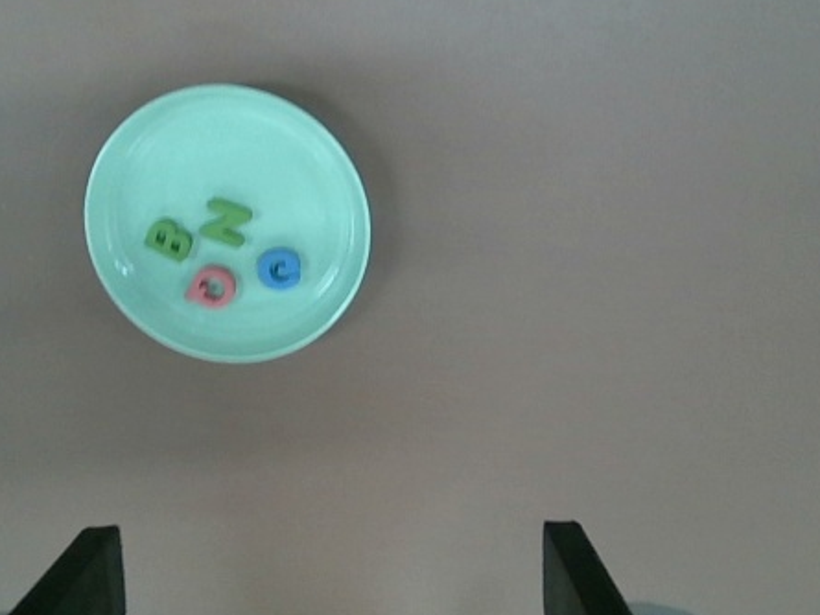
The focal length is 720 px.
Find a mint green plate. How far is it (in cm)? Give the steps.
Position in the image: (205, 144)
Edge pixels: (85, 223), (369, 223)
Size in the image = 369 − 85 = 284 px
Physical size ≈ 19.7 cm
Depth = focal length × physical size / size in the image = 720 × 19.7 / 284 = 49.9 cm
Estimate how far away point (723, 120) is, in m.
0.49
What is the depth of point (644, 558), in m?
0.61
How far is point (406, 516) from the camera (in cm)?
60.2
